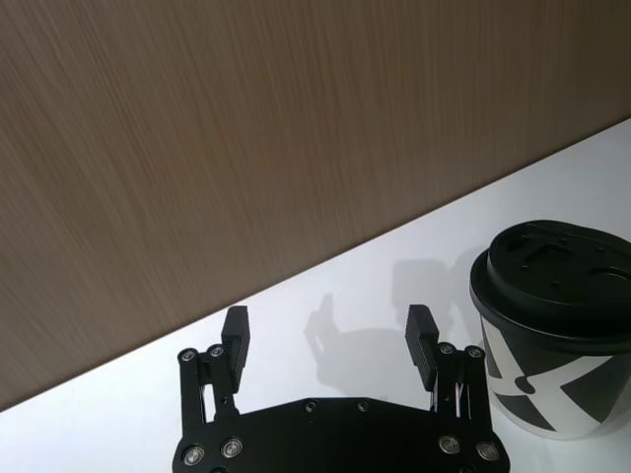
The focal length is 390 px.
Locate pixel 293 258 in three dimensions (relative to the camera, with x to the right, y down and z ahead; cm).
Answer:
(-2.3, 2.2, 42.2)

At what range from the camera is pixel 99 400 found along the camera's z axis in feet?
1.07

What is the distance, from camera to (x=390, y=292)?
366 mm

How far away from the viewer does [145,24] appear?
11.13 inches

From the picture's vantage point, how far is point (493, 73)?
445 mm

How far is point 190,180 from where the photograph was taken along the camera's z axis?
34.1 cm

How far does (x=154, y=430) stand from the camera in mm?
291

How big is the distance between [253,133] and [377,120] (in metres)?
0.13

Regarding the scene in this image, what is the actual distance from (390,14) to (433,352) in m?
0.33

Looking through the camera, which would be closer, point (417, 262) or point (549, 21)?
point (417, 262)

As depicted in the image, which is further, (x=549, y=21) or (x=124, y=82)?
(x=549, y=21)

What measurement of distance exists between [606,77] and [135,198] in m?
0.63

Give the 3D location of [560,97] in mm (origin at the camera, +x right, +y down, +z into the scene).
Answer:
(328, -189, 512)

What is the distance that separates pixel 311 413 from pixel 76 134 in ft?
0.92

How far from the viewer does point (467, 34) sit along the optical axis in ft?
1.34

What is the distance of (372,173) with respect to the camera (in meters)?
0.42

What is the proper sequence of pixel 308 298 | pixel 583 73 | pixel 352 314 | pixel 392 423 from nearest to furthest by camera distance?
pixel 392 423, pixel 352 314, pixel 308 298, pixel 583 73

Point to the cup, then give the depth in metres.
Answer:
(552, 334), 0.170 metres
